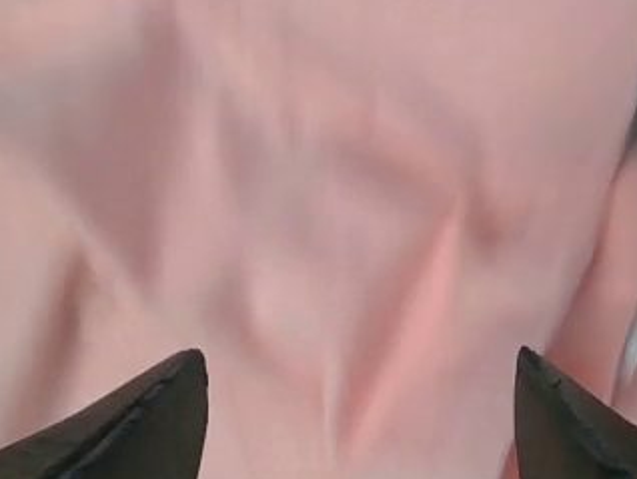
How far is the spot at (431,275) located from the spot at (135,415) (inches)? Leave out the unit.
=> 6.5
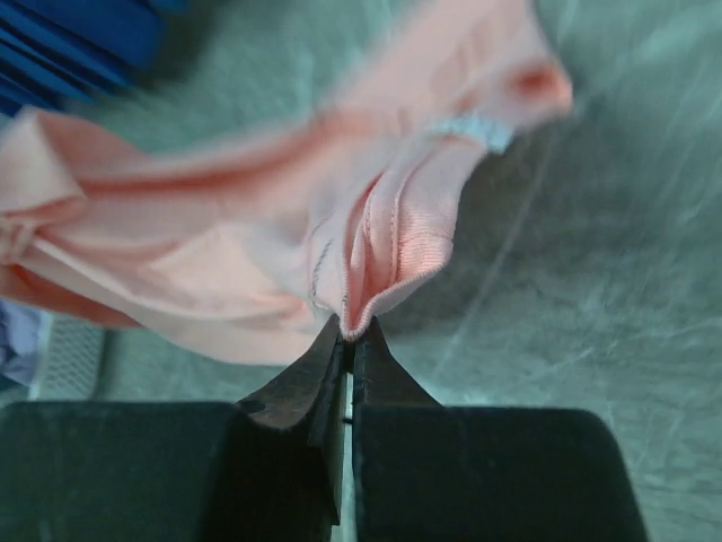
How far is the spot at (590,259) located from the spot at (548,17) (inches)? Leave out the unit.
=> 7.3
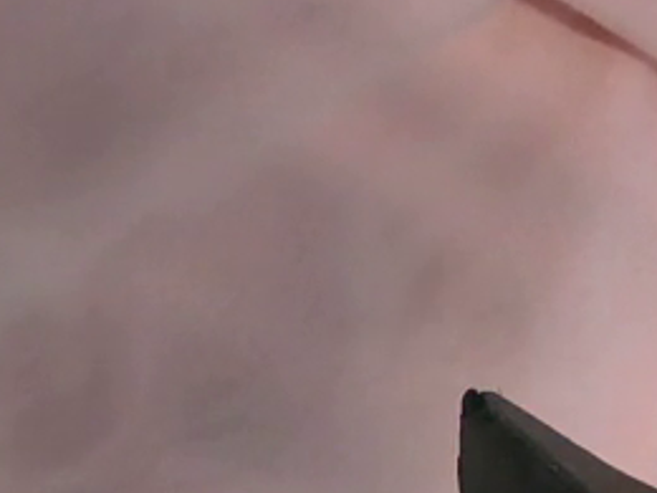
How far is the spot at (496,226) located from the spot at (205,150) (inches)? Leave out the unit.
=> 2.6
